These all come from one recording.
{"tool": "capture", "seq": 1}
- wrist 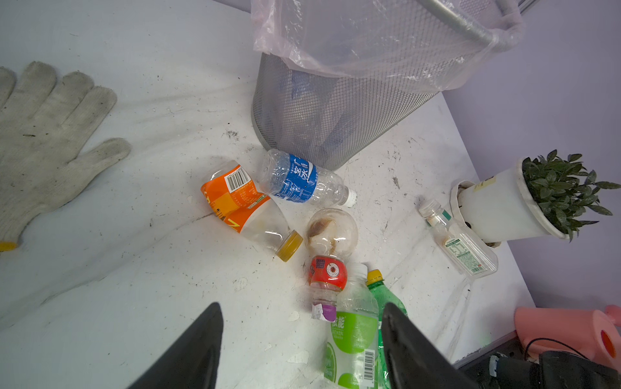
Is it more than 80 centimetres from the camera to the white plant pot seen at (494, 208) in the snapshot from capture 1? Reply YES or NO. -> NO.
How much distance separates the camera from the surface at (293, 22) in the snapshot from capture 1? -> Around 18.1 centimetres.
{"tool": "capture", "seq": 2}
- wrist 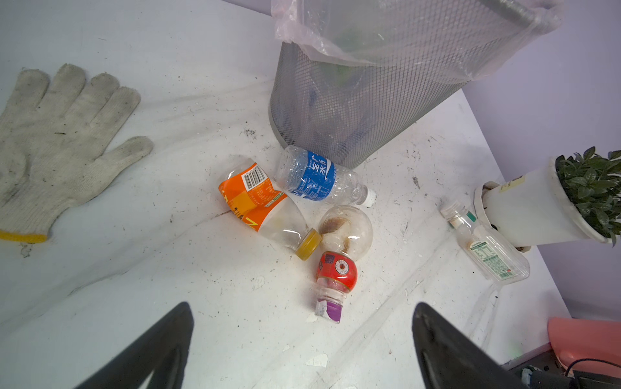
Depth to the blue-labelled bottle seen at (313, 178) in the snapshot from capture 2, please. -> Around 30.5 centimetres.
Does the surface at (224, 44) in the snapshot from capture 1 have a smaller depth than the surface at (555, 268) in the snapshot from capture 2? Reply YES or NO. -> YES.
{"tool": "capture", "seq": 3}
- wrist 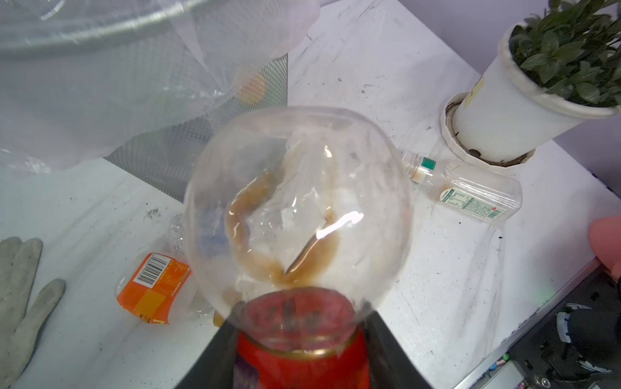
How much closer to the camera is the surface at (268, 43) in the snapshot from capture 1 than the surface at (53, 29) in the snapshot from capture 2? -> 11.6 centimetres.
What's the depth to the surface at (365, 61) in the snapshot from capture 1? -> Around 18.4 centimetres.
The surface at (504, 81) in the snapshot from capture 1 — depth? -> Around 64.3 centimetres.
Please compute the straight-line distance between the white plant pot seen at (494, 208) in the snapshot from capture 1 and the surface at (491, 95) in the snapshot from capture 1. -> Around 41.0 centimetres.
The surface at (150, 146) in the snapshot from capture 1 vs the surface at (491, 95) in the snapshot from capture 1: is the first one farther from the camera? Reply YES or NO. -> NO.
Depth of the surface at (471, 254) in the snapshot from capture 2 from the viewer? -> Around 43.1 centimetres.
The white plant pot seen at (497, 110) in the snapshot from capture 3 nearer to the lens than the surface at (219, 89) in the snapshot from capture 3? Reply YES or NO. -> NO.
